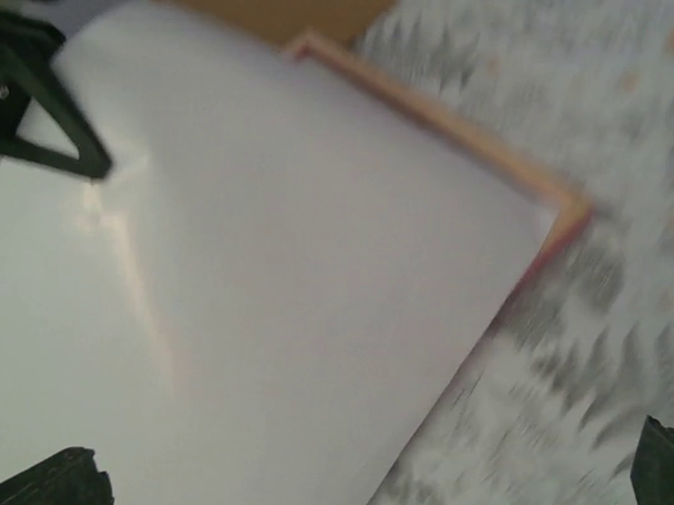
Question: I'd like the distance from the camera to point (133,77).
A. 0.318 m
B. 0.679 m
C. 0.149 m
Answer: A.

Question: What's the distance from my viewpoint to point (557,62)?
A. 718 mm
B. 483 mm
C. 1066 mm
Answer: B.

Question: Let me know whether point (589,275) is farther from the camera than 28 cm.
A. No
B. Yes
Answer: B.

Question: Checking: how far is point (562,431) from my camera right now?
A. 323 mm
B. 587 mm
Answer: A.

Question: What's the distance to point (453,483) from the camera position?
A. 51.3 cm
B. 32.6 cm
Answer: B.

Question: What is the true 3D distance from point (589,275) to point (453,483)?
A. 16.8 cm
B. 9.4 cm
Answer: A.

